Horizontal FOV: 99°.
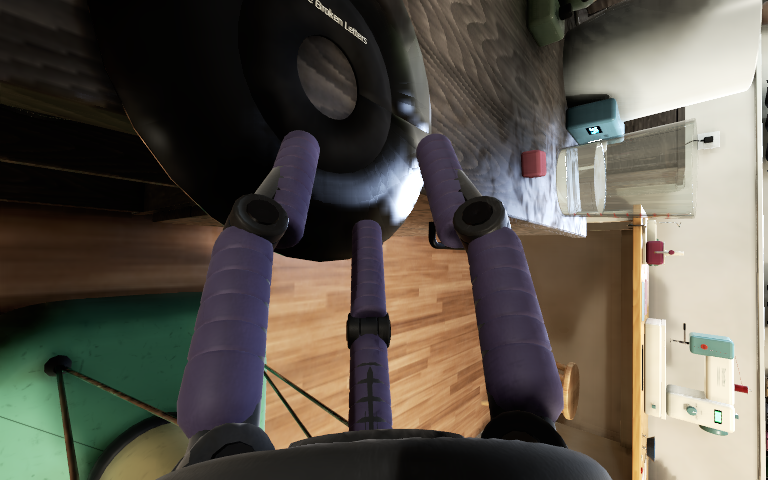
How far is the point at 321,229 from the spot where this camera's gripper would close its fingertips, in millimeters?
35

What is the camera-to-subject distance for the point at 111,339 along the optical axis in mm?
505

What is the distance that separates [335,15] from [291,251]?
4.54 inches

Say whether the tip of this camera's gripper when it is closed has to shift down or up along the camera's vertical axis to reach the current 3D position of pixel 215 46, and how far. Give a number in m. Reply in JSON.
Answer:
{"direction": "up", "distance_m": 0.052}

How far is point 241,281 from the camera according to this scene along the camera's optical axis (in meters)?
0.07

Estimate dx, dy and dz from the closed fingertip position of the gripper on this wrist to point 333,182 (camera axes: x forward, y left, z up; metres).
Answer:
(0.029, 0.018, 0.010)

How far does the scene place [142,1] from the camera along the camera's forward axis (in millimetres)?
101

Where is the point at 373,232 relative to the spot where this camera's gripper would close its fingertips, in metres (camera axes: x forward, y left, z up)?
(0.019, -0.001, -0.014)

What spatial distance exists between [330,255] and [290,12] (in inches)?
4.19

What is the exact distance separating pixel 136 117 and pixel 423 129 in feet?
0.52

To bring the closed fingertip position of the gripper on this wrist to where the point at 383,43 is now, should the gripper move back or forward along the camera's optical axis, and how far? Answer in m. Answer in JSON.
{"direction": "forward", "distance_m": 0.057}

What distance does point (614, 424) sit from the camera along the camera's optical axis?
1.93m

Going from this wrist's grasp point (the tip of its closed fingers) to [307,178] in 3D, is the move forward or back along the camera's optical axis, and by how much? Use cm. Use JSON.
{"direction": "back", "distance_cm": 2.4}

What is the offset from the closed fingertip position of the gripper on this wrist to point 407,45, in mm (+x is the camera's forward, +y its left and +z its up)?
(74, -21, 102)

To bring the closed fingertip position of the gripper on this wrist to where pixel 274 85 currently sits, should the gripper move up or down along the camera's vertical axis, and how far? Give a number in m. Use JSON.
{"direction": "up", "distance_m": 0.046}

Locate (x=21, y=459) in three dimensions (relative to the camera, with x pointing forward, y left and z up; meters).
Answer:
(0.434, 0.478, -0.289)

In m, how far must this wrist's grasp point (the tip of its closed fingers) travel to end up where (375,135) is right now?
0.07

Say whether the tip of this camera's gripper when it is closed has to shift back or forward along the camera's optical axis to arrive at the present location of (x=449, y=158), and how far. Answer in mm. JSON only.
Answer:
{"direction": "back", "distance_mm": 17}

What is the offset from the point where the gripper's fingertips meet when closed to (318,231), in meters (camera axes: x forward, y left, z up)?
(0.023, 0.024, -0.013)

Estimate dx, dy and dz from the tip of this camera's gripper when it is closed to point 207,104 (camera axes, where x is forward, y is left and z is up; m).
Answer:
(-0.014, 0.056, 0.030)
